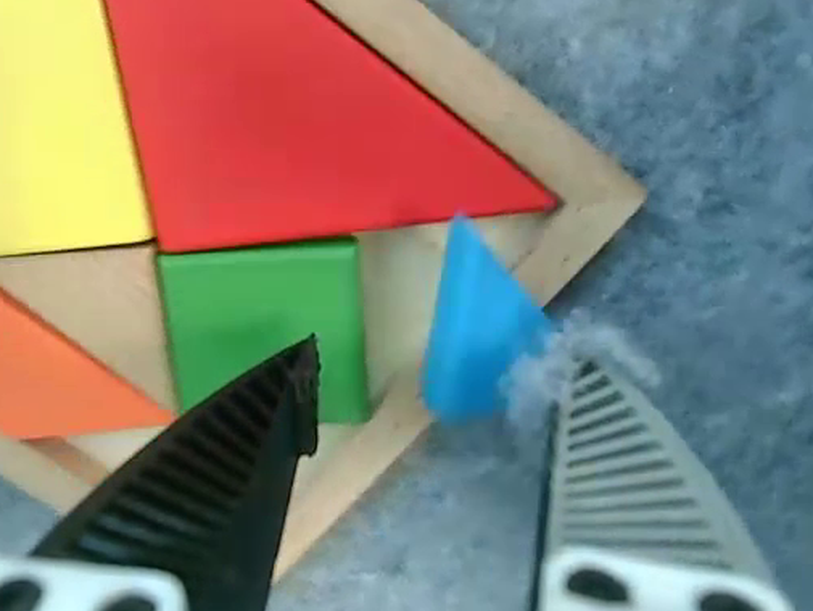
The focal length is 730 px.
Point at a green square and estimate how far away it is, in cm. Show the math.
Location: (258, 311)
Opposite edges: (167, 343), (363, 329)
Apparent size = √((363 - 167)² + (343 - 329)²) = 196 px
Real size ≈ 3.7 cm
Depth = focal length · real size / apparent size = 730 · 3.7 / 196 = 13.8 cm
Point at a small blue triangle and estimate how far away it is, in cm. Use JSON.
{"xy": [475, 318], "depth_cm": 11.3}
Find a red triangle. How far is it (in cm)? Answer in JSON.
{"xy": [274, 76], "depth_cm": 11.8}
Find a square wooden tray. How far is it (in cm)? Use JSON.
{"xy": [594, 197], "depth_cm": 12.2}
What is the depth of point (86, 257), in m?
0.13
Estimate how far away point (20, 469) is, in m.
0.15
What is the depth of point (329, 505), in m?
0.15
